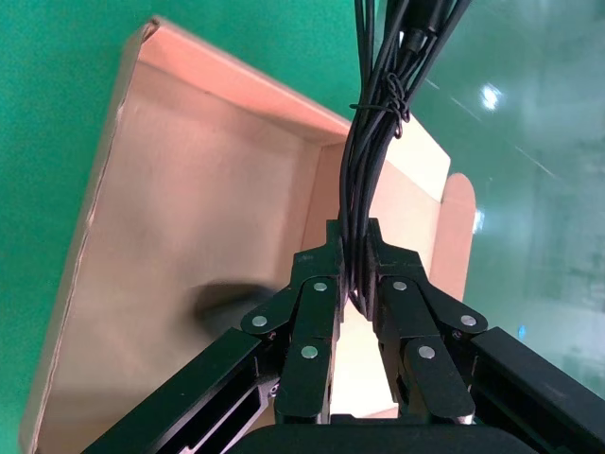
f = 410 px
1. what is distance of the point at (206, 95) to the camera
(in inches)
~11.9 in
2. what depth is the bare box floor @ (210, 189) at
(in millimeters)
~308 mm
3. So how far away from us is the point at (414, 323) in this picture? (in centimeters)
~9.6 cm
